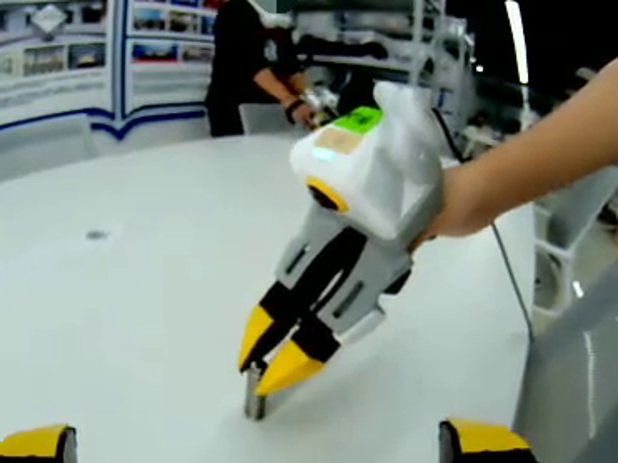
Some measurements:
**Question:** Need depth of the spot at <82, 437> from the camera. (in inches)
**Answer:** 7.4 inches

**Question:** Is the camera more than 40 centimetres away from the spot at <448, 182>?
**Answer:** no

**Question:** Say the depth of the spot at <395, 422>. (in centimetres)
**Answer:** 25.7 centimetres

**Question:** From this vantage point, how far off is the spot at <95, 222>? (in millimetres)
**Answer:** 528 millimetres

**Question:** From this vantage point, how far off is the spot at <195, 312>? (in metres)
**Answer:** 0.356 metres

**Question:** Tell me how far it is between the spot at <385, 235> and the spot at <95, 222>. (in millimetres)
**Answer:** 528 millimetres

